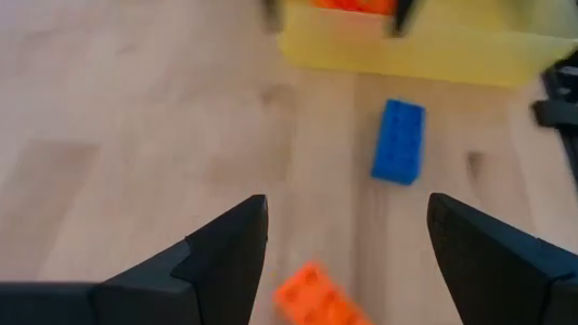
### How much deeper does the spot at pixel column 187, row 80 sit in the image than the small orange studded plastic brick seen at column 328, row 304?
The gap is 8.7 centimetres.

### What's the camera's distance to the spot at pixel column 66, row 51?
The spot at pixel column 66, row 51 sits about 29.3 centimetres away.

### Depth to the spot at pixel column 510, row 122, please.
The camera is 28.9 centimetres from the spot at pixel column 510, row 122.

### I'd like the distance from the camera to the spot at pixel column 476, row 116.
The depth is 28.9 centimetres.

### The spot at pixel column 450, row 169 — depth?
26.4 centimetres, roughly.

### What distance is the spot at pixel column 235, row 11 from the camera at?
Roughly 32.8 centimetres from the viewpoint.

